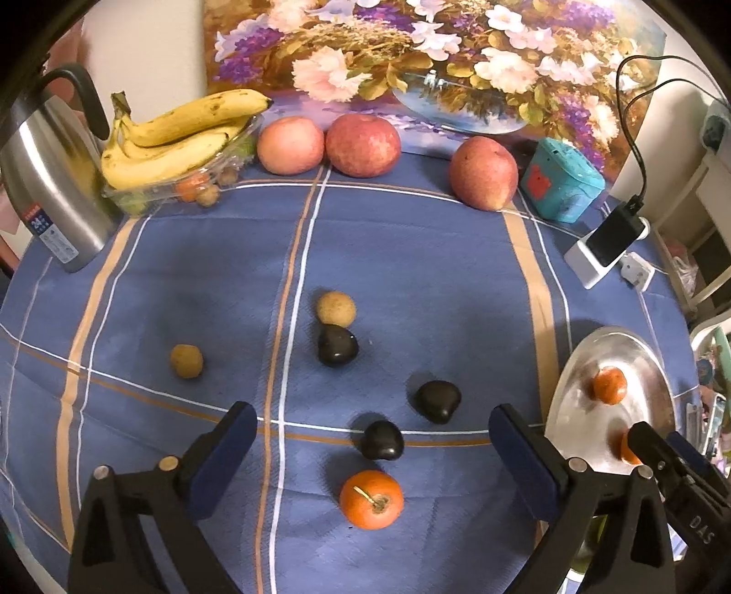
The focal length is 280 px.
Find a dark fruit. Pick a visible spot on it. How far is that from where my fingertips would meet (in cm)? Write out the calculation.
Where the fingertips would meet: pixel (369, 394), depth ≈ 13.1 cm
Dark fruit: pixel (382, 439), depth ≈ 15.3 cm
Ahead = object depth − fingertip depth = 15.3 − 13.1 = 2.2 cm
Right of the fingertips ≈ 0.8 cm
Down from the fingertips ≈ 3.4 cm
Total distance = √(ahead² + right² + down²) = √(2.2² + 0.8² + 3.4²) = 4.1 cm
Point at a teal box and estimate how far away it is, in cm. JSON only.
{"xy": [559, 181], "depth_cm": 22.9}
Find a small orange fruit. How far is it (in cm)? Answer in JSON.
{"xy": [371, 499], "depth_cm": 12.7}
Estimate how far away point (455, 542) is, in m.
0.139
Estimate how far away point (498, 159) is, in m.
0.218
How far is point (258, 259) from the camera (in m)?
0.215
